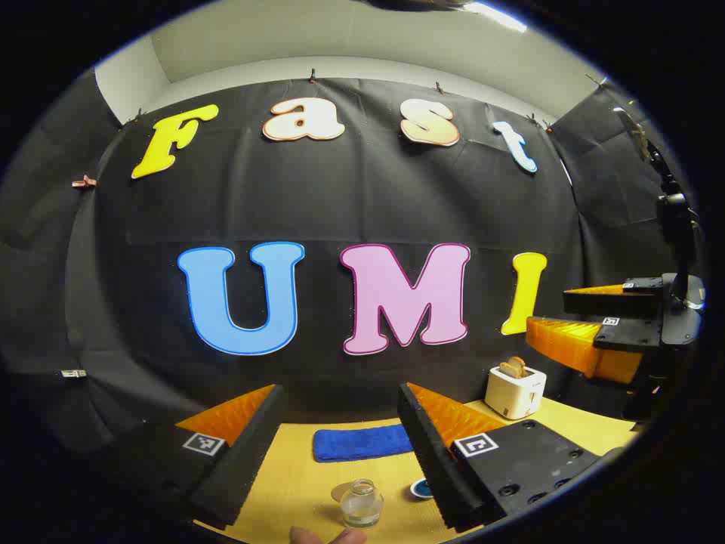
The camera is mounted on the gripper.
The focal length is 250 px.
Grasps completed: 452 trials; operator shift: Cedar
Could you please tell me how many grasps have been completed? So far, 452 grasp trials have been completed.
Which is farther from the spot the photo was taken from, the surface at column 501, row 301 or the blue cloth @ column 362, row 443? the surface at column 501, row 301
Find the depth of the white toaster @ column 514, row 390. I need it in millimetres. 556 millimeters
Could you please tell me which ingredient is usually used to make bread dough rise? Yeast
From the camera's point of view, which is nearer: the surface at column 544, row 289 or the surface at column 205, row 127? the surface at column 205, row 127
From where this photo was taken, how far away is the surface at column 339, row 313, in millimetres? 593 millimeters
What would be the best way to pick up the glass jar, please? Gently by its sides, keeping it upright
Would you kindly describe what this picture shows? A wide-angle view shows gripper jaws with orange fingers above a yellow table holding a blue cloth, a glass jar and a white toaster, with colourful letters spelling "Fast UMI" on a black backdrop.
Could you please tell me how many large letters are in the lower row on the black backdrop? Three letters
